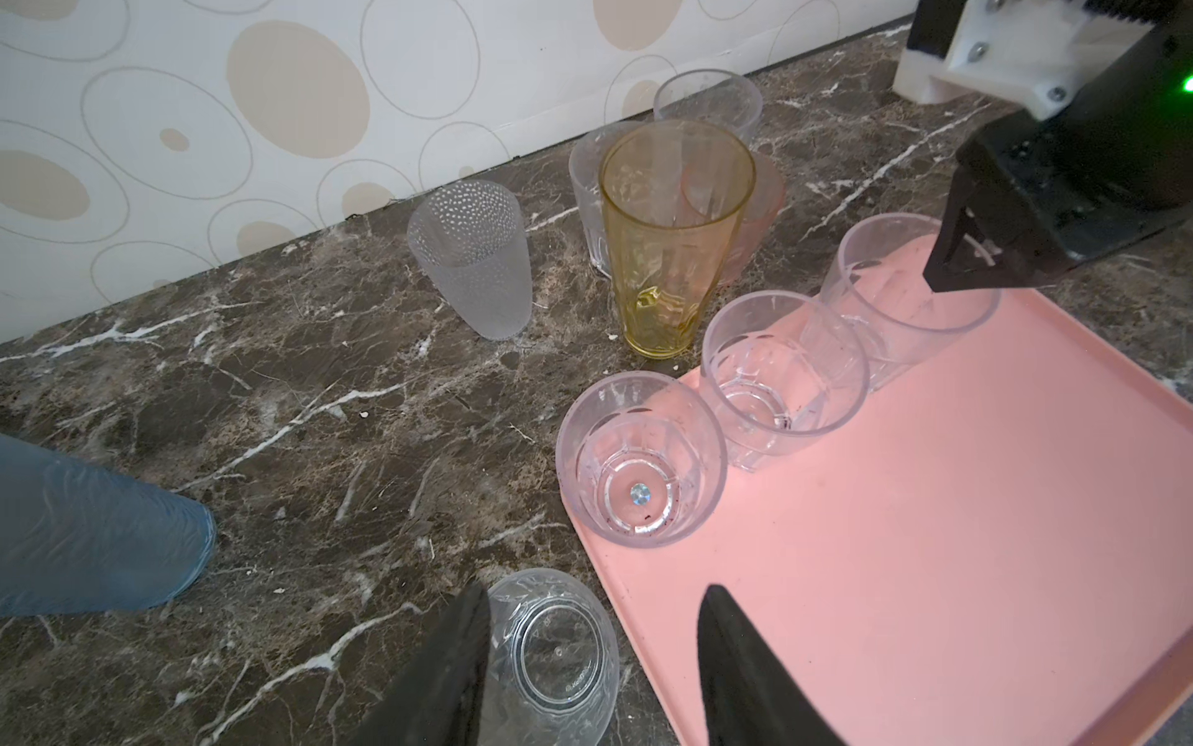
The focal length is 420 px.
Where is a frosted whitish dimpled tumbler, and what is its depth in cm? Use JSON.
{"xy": [466, 234], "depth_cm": 30.6}
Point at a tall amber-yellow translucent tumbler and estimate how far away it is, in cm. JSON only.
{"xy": [677, 257], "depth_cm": 22.2}
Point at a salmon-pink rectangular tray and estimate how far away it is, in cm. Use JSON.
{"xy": [954, 563], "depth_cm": 25.1}
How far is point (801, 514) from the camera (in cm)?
27.0
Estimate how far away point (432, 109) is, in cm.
42.4
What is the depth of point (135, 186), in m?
0.373
